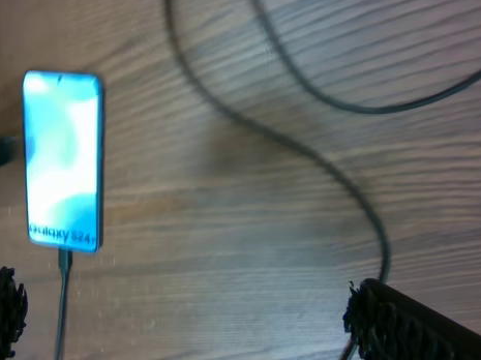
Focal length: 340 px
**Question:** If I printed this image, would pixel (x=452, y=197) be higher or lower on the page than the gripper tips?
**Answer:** Higher

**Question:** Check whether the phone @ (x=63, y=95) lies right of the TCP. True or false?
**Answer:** False

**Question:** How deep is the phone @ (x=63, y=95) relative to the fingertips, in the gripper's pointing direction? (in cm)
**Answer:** Roughly 21.0cm

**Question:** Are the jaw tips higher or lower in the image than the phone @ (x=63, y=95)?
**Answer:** Lower

